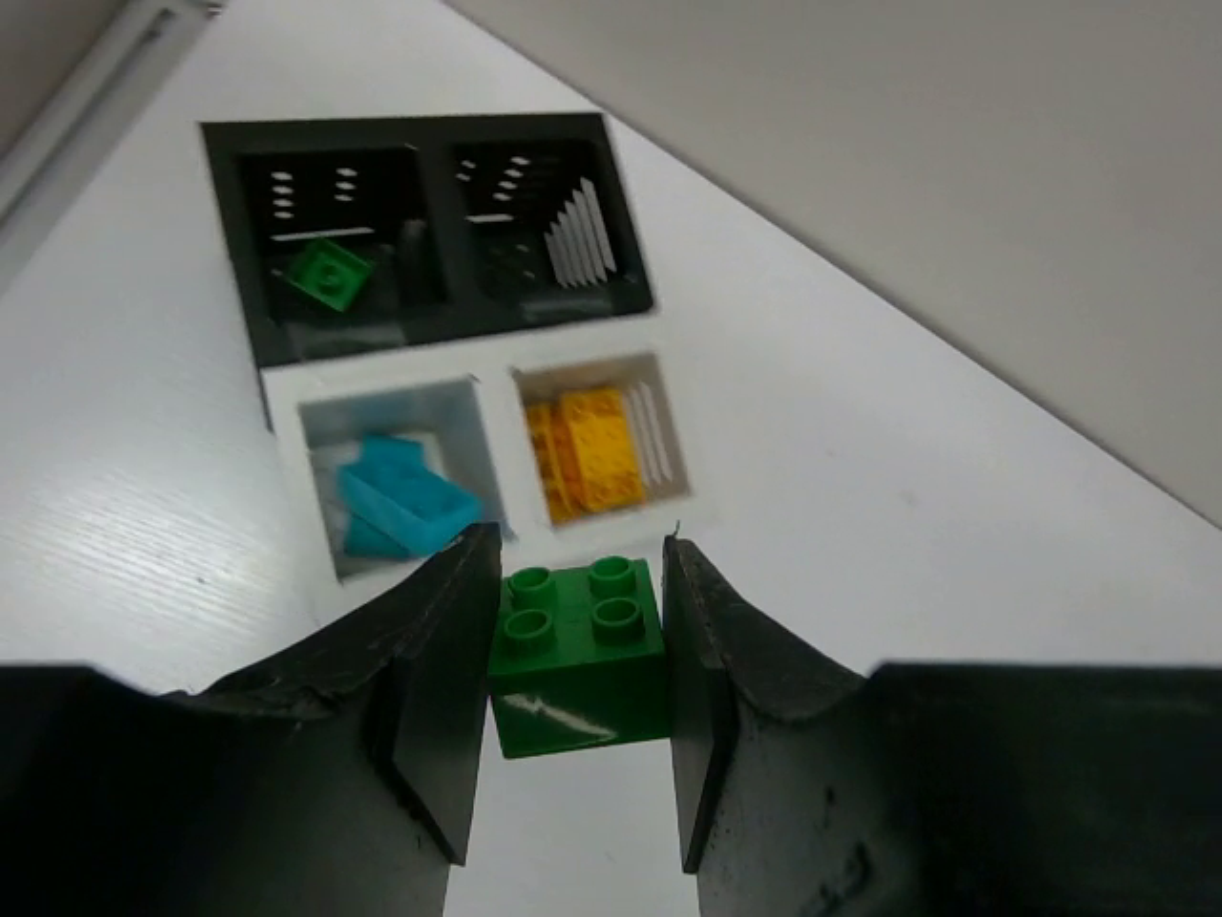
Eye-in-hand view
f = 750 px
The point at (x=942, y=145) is 13.8 centimetres above the work surface.
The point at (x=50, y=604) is 0.0 centimetres above the work surface.
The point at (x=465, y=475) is 10.2 centimetres above the work surface.
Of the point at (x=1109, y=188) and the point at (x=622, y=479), the point at (x=1109, y=188) is higher.
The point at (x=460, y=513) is 12.2 centimetres above the work surface.
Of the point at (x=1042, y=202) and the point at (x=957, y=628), the point at (x=957, y=628) is lower.
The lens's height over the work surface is 44.9 centimetres.
